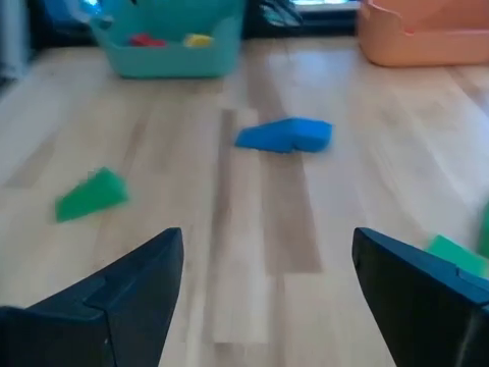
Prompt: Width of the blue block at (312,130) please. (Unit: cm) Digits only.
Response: 4

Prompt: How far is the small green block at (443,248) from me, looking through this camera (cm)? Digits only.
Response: 23

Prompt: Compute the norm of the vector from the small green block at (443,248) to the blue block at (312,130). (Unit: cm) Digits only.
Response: 16

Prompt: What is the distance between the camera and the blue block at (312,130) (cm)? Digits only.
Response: 34

